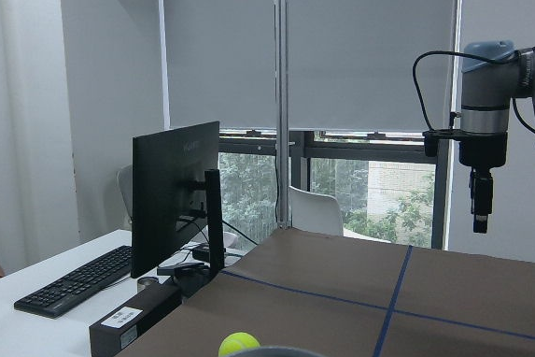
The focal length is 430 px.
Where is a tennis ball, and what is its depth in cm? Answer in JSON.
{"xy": [236, 341], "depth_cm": 67.1}
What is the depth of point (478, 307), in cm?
88.5
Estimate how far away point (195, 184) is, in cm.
118.5
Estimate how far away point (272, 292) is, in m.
0.961
